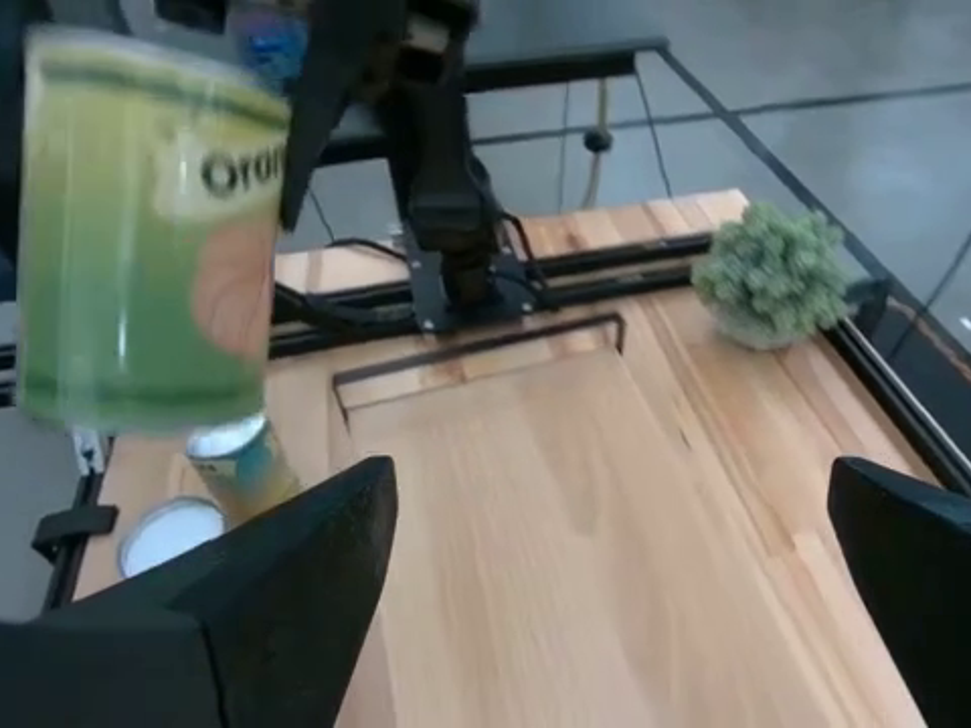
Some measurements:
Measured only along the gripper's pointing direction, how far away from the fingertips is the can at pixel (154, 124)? Approx. 7.7 centimeters
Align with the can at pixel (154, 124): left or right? Left
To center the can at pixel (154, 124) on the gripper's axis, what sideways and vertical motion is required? Left 11.2 centimeters; up 5.6 centimeters
